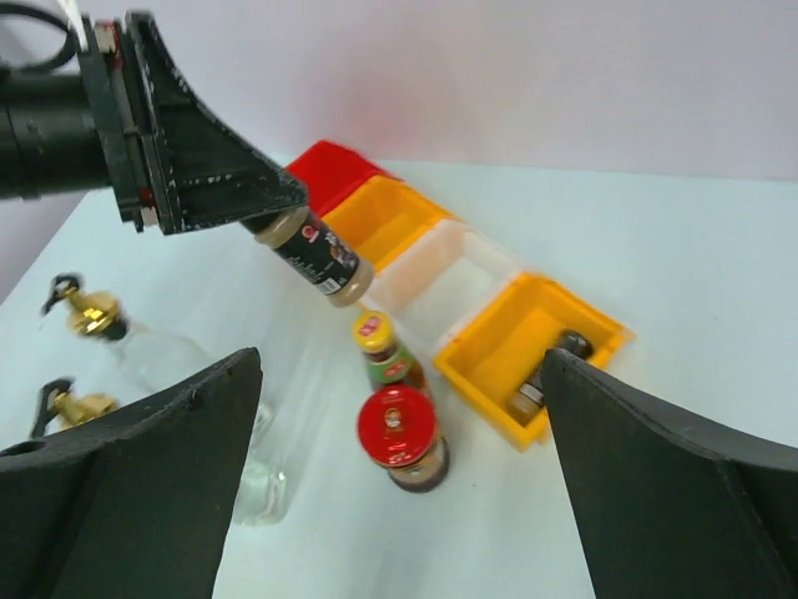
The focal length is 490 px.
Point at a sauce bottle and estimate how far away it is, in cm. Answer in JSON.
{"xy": [392, 365], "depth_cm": 40.5}
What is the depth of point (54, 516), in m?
0.06
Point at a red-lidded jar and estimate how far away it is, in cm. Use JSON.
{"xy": [400, 436], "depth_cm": 38.5}
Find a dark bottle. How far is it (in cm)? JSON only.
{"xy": [525, 404], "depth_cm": 47.6}
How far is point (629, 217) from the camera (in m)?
0.61
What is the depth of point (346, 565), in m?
0.47
